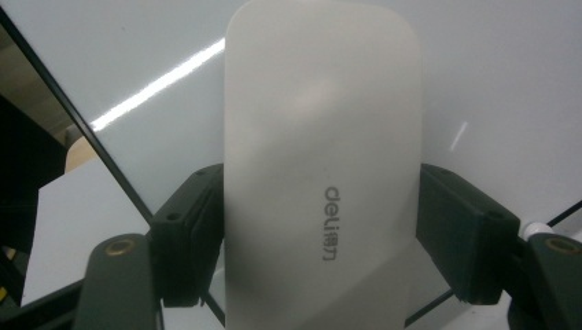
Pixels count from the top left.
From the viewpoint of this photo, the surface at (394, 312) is 3.6 inches away.
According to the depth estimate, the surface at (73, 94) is 4.0 inches from the camera.
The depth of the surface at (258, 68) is 3.4 inches.
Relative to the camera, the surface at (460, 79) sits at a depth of 4.7 inches.
